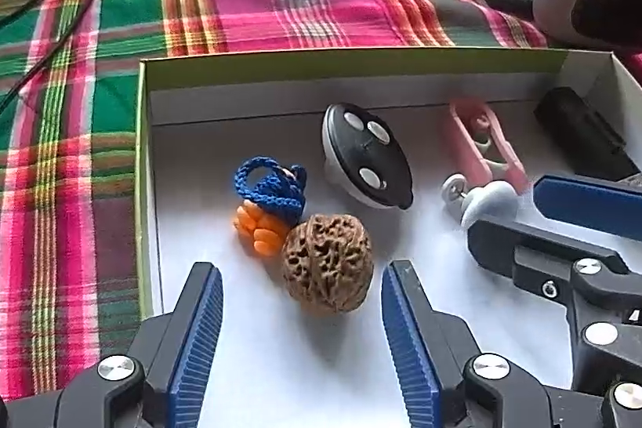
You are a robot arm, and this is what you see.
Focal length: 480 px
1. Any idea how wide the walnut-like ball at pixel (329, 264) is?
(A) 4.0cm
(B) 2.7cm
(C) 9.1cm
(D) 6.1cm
(B)
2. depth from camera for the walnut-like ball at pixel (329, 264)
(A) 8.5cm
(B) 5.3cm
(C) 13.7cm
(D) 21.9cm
(C)
